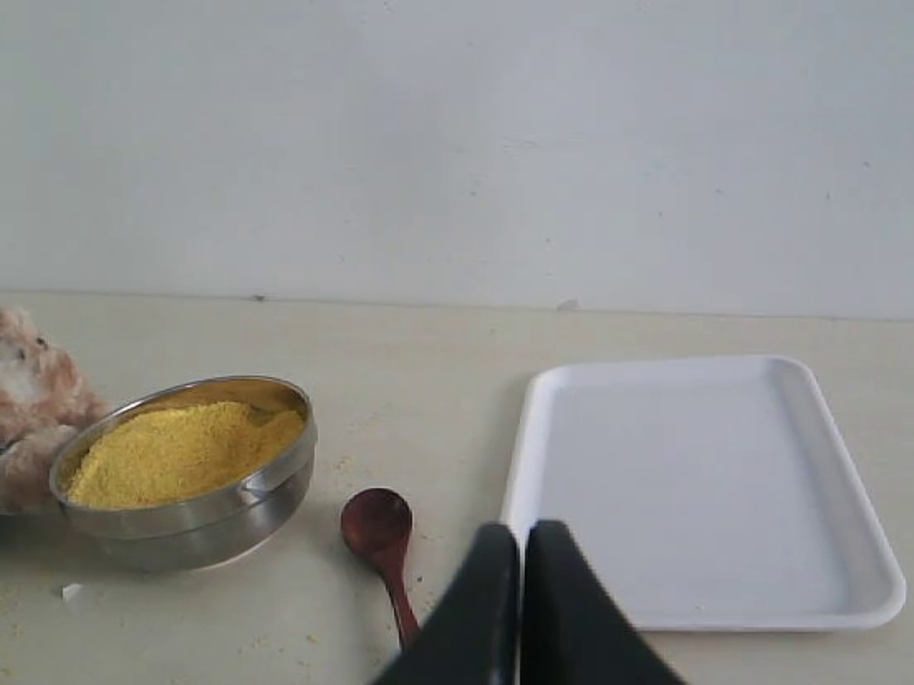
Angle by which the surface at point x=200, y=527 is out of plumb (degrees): 13
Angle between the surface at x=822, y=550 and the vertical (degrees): 87
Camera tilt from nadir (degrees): 65
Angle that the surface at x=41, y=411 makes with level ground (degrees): 61
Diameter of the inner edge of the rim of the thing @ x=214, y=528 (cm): 13.4
